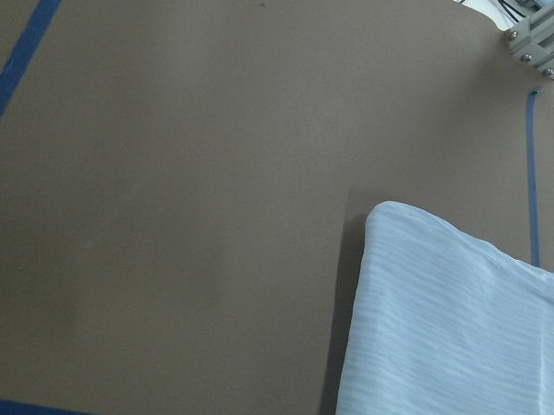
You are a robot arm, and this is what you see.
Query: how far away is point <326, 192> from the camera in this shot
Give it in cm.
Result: Around 28.7 cm.
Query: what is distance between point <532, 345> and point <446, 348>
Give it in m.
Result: Around 0.087 m.
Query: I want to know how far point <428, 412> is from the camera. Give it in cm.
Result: Around 26.5 cm.
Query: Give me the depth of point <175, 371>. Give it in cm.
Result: Around 21.5 cm.
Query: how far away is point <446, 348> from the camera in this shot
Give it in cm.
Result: Around 28.7 cm.
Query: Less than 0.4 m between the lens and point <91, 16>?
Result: Yes.
